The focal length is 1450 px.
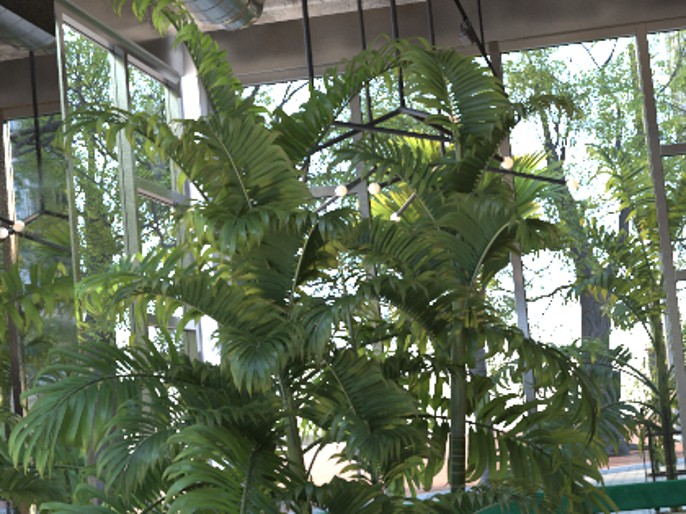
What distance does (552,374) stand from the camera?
5.64 m

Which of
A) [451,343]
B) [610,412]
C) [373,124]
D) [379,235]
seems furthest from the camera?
[610,412]

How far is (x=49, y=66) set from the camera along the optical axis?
6606 mm

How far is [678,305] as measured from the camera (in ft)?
30.1

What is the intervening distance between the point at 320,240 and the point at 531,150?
3.94 meters

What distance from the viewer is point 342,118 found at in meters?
9.74

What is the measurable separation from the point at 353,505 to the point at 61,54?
3348 mm

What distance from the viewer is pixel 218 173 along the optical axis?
19.8 feet

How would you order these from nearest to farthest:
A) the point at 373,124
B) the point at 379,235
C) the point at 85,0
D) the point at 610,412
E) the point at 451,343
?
1. the point at 451,343
2. the point at 379,235
3. the point at 373,124
4. the point at 85,0
5. the point at 610,412

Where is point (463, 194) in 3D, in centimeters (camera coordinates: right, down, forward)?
(46, -24, 550)

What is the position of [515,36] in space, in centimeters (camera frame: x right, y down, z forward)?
(113, -144, 944)

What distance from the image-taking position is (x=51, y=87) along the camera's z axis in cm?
660

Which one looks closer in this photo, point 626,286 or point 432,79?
point 432,79

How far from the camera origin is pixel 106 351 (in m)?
5.81

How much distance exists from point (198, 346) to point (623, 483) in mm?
2874

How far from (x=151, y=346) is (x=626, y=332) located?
13.6 ft

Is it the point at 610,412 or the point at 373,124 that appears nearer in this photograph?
the point at 373,124

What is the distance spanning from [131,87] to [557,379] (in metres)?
3.26

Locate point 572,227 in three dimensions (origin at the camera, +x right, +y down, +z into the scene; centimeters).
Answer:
(149, -19, 935)

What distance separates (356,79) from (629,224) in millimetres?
3228

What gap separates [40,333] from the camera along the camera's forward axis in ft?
20.3

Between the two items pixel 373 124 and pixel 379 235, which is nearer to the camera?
pixel 379 235

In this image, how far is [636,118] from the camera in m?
9.33
